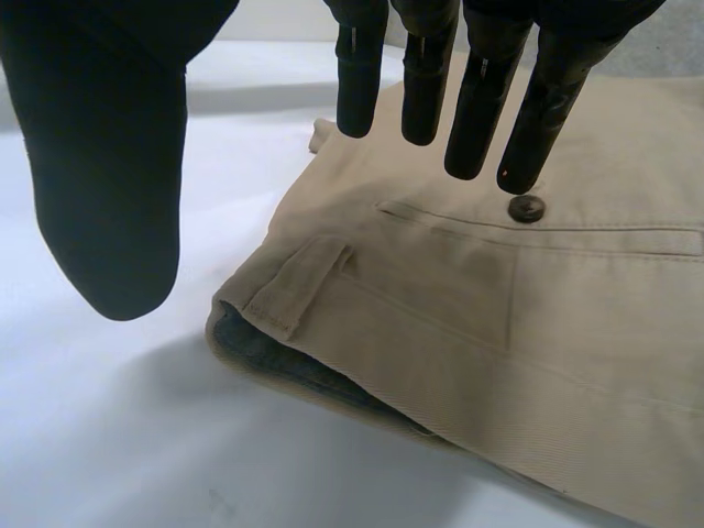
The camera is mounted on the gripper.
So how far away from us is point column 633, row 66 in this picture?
Point column 633, row 66 sits about 60.8 cm away.
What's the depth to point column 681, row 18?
It's roughly 55.9 cm from the lens.
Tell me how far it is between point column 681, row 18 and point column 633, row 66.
They're about 7.0 cm apart.
